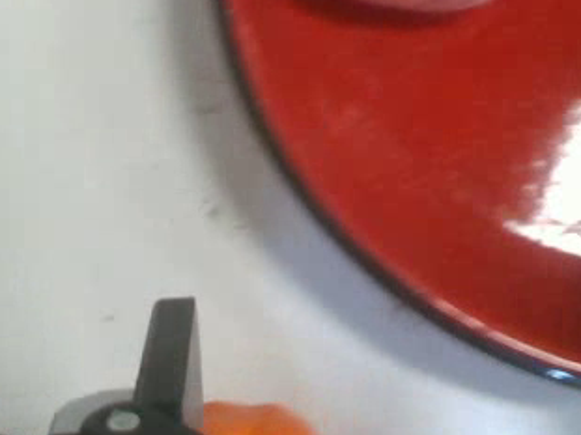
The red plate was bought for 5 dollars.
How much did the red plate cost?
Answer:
5 dollars
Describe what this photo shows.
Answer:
A shiny red plate with a dark rim sits on a whitish surface, with a pink object partly in view at the top, and a dark gripper finger and something orange at the bottom edge.
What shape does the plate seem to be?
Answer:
It looks round, with a curved edge.
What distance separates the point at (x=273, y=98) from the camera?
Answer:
28.1cm
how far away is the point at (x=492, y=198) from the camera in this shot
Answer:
31.3cm
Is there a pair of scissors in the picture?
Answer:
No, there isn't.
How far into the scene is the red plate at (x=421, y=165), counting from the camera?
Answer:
31.2cm
